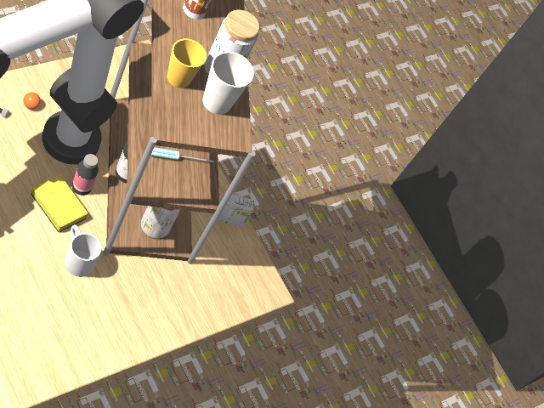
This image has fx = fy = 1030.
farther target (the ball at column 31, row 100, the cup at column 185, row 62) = ball
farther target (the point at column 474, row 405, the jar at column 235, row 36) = point at column 474, row 405
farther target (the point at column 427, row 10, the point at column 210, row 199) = point at column 427, row 10
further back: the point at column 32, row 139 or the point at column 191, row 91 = point at column 32, row 139
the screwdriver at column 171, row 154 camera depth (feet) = 7.1
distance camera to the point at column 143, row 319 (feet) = 7.4
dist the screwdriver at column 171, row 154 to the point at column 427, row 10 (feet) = 8.1
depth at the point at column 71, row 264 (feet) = 7.3
